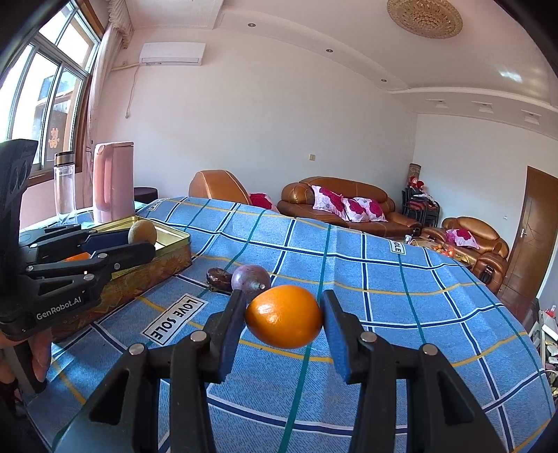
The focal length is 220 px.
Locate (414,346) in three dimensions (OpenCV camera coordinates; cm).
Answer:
(16.8, 13.4, 20.7)

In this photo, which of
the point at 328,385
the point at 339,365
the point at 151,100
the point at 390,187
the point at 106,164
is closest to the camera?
the point at 339,365

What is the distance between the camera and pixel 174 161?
2.172 meters

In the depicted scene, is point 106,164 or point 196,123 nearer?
point 106,164

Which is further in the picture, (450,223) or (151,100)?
(450,223)

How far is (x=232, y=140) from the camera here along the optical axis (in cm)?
236.3

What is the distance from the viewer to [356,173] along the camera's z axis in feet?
10.641

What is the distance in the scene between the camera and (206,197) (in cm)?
136.2

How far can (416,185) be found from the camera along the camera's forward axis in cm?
335.4

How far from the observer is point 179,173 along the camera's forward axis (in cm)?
224.4

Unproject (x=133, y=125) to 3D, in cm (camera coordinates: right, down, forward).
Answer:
(-171.5, -132.2, 177.4)

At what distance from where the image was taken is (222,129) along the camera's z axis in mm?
2256

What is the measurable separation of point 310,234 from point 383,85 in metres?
4.007

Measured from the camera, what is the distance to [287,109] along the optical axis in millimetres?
2468

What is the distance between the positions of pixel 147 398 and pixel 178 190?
8.685 ft

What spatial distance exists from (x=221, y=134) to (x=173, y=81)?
0.962 m

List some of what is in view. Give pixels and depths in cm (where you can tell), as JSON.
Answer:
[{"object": "dark brown fruit", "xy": [219, 279], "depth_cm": 27.2}, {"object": "pear", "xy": [142, 232], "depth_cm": 14.6}, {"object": "tin", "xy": [167, 251], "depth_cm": 28.4}, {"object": "clear bottle", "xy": [65, 188]}, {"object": "purple passion fruit", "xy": [250, 281], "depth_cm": 25.8}]

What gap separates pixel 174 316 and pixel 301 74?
3.197 meters
